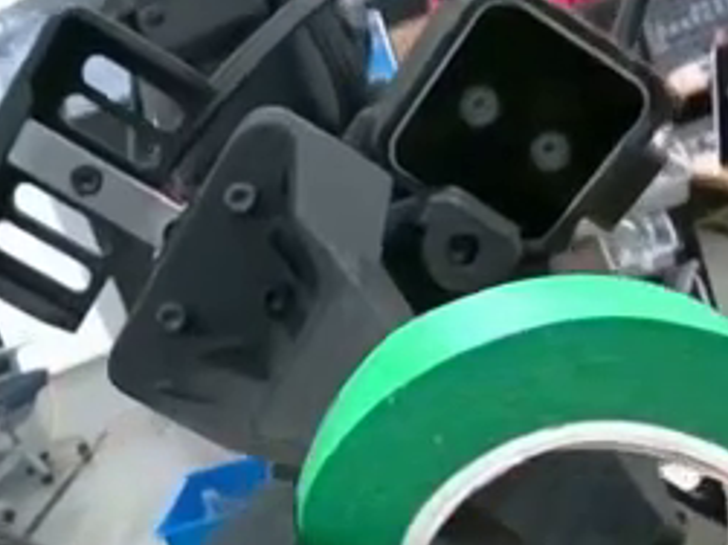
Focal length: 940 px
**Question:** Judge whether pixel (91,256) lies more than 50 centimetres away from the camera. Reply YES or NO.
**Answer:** NO

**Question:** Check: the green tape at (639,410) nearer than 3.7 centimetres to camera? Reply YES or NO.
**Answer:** NO

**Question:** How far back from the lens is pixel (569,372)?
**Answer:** About 8.4 centimetres from the camera.

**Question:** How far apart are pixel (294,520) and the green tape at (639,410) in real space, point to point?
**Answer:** About 3.3 centimetres, straight-line.

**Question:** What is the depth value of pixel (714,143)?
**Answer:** About 225.6 centimetres from the camera.

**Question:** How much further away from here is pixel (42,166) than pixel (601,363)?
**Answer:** 9.5 centimetres farther.

